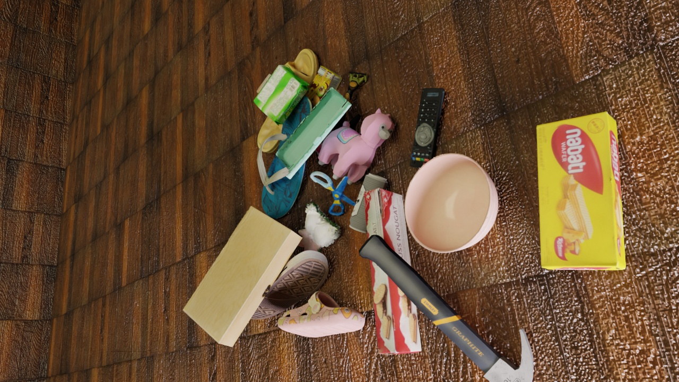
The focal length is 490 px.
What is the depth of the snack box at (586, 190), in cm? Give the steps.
Edge pixels: (579, 116), (585, 269)
True size parallel to the image plane ~ 20.2 cm
Size in pixels = sqrt((585 - 579)**2 + (269 - 116)**2) = 153 px
Depth = focal length * true size / size in pixels = 490 * 20.2 / 153 = 64.7 cm
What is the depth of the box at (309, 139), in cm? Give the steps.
Edge pixels: (349, 101), (285, 176)
True size parallel to the image plane ~ 19.7 cm
Size in pixels = sqrt((349 - 285)**2 + (176 - 101)**2) = 99 px
Depth = focal length * true size / size in pixels = 490 * 19.7 / 99 = 97.5 cm
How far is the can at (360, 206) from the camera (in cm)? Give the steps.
Edge pixels: (378, 175), (356, 231)
True size parallel to the image plane ~ 11.1 cm
Size in pixels = sqrt((378 - 356)**2 + (231 - 175)**2) = 60 px
Depth = focal length * true size / size in pixels = 490 * 11.1 / 60 = 90.7 cm
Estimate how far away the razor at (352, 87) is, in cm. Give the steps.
Edge pixels: (353, 71), (338, 128)
True size parallel to the image plane ~ 12.0 cm
Size in pixels = sqrt((353 - 338)**2 + (128 - 71)**2) = 59 px
Depth = focal length * true size / size in pixels = 490 * 12.0 / 59 = 99.7 cm
